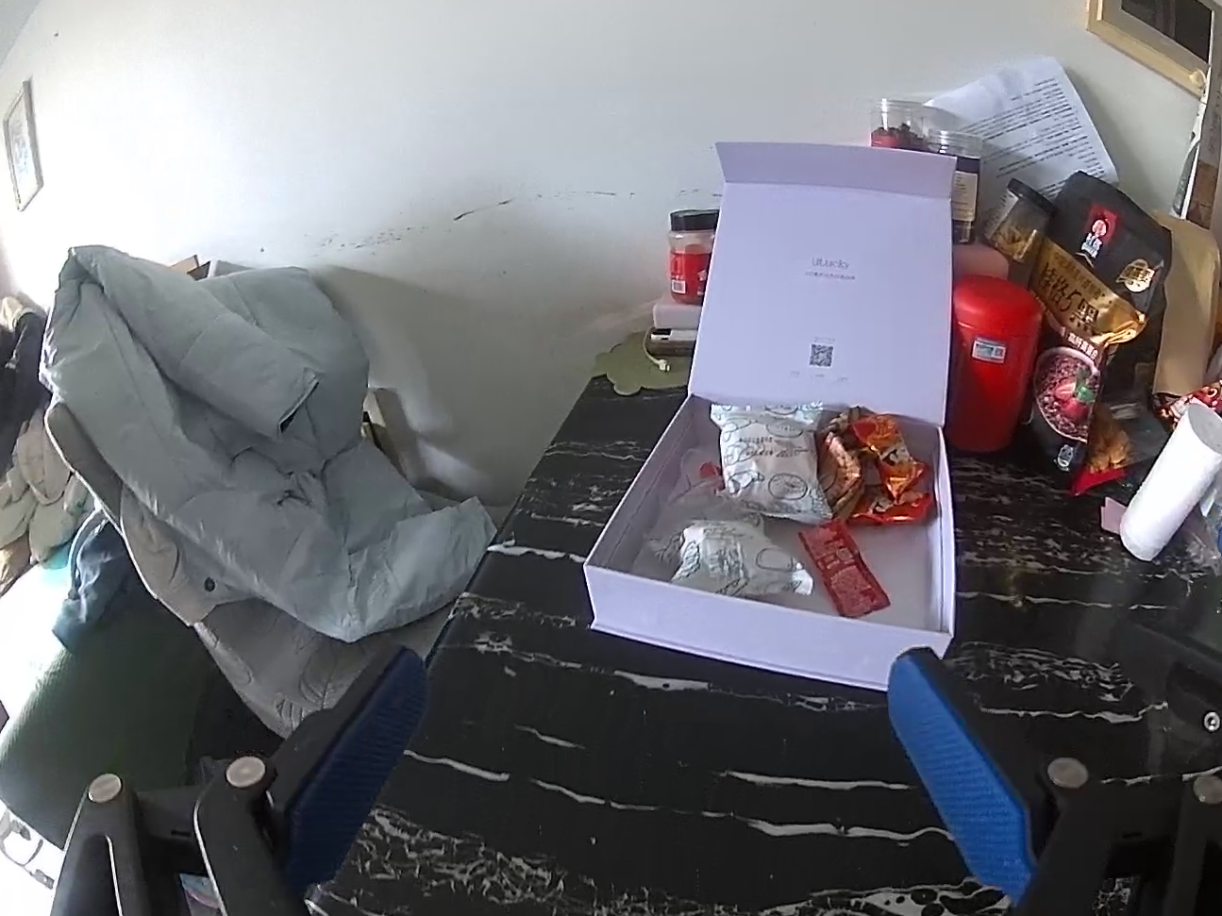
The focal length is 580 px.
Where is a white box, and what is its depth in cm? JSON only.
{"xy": [827, 302], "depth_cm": 47.9}
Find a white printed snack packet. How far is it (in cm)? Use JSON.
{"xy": [727, 557], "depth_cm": 34.6}
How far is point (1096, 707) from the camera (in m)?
0.280
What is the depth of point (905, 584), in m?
0.383
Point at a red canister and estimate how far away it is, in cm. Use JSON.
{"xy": [995, 336], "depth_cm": 42.8}
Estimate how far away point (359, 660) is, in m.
0.684
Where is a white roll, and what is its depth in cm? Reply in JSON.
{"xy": [1141, 527], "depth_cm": 36.6}
